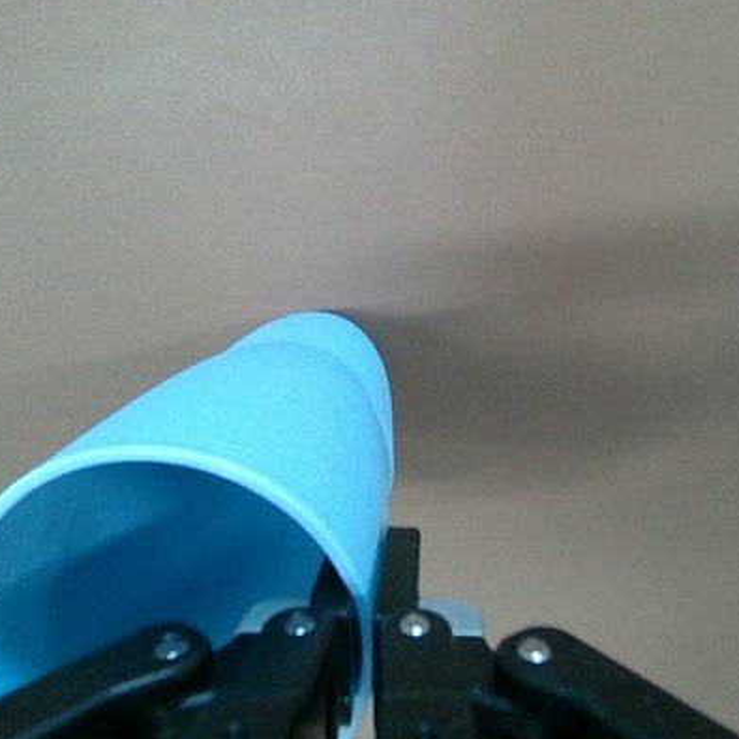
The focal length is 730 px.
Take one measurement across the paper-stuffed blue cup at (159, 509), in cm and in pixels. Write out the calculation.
Real size ≈ 7.0 cm
Opposite edges: (4, 492), (383, 534)
Size in pixels = √((383 − 4)² + (534 − 492)²) = 381 px
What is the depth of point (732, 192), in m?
0.322
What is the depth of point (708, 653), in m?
0.376
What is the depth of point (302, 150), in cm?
32.0
